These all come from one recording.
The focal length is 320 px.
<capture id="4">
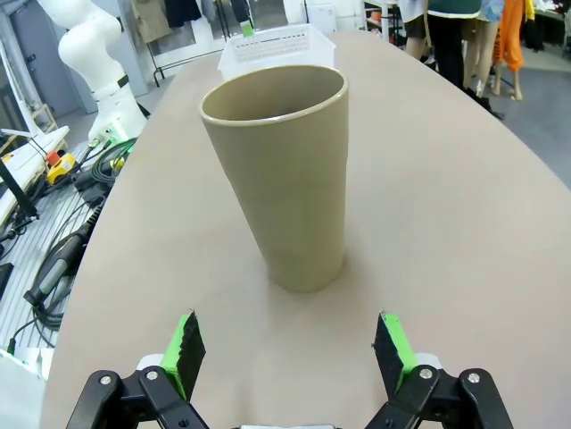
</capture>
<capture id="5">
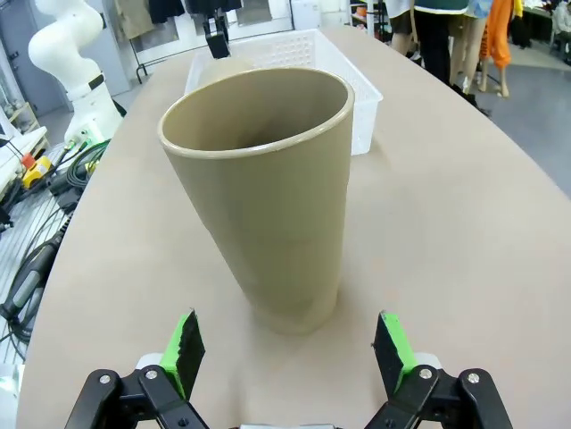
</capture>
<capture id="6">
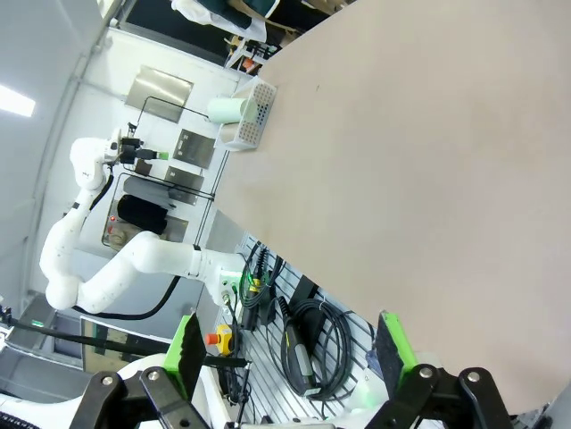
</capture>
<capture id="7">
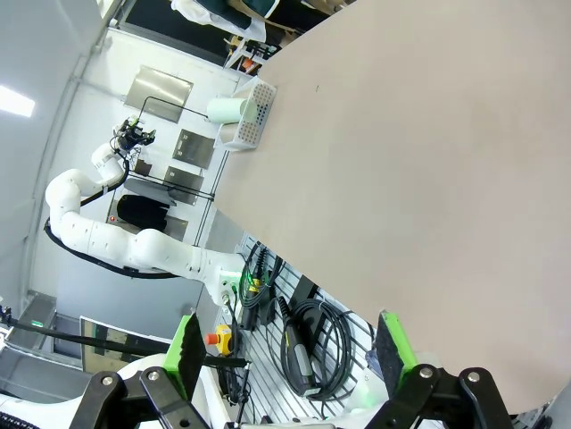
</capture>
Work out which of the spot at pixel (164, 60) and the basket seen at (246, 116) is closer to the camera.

basket seen at (246, 116)

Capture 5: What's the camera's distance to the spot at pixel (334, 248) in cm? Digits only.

16.9

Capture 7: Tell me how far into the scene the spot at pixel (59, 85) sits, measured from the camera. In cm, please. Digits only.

285.4

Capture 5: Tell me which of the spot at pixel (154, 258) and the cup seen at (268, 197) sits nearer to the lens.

cup seen at (268, 197)

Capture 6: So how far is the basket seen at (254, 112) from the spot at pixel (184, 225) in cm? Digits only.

373.5

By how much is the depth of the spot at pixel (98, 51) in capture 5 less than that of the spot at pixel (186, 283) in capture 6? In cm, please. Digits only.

116.9

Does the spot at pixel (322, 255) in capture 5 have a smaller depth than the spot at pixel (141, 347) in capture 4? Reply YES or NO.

YES

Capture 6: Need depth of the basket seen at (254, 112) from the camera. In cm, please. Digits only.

87.5

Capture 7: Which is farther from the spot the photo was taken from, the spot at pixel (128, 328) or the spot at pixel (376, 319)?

spot at pixel (128, 328)

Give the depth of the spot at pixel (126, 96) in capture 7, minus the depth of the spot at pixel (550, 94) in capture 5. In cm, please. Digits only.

139.0

